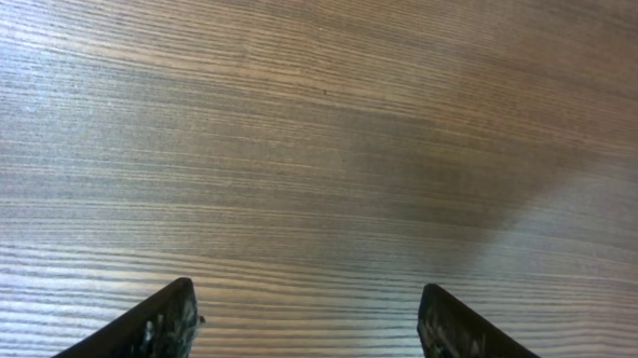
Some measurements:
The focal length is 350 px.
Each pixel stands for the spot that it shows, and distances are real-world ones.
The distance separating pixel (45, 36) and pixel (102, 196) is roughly 101 mm.
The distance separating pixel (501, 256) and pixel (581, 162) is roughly 112 mm.
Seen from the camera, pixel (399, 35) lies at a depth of 254 mm.
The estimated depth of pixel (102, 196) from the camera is 223 mm.
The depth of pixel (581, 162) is 315 mm.
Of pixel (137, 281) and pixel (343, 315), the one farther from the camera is pixel (343, 315).
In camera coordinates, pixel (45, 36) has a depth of 201 mm.
